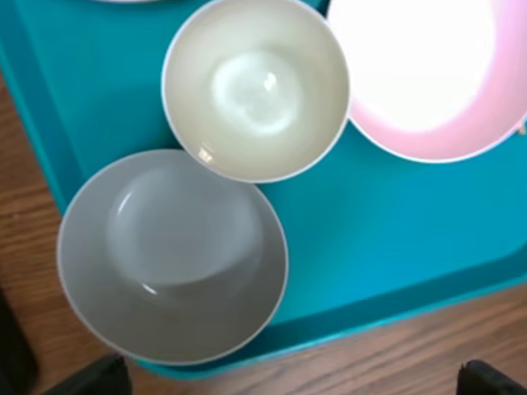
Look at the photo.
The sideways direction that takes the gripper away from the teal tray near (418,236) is left.
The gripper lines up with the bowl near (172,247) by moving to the left.
